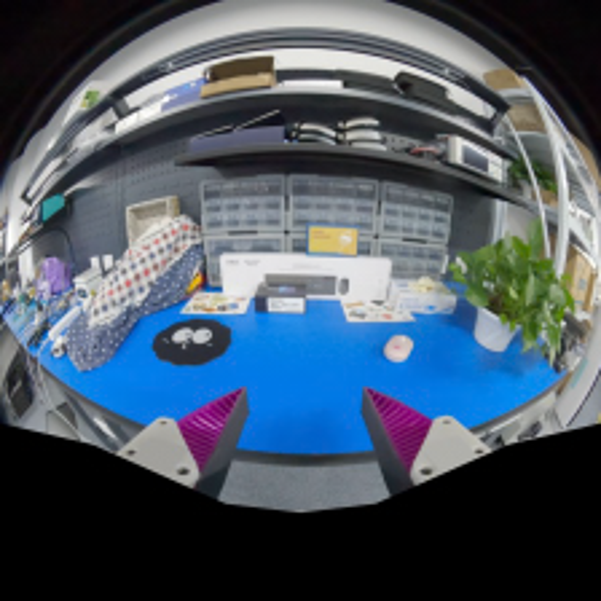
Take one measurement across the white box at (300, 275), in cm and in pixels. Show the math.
Actual span ≈ 53.5 cm
Edge pixels: (220, 273), (386, 279)
Span in the image = √((386 − 220)² + (279 − 273)²) = 166 px
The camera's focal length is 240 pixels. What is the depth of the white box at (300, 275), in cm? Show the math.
Depth = focal length × actual span / span in the image = 240 × 53.5 / 166 = 77.3 cm
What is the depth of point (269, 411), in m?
0.362
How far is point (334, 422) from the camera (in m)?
0.343
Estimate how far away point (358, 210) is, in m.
0.692
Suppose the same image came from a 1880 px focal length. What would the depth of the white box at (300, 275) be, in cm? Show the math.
Depth = focal length × actual span / span in the image = 1880 × 53.5 / 166 = 605.9 cm
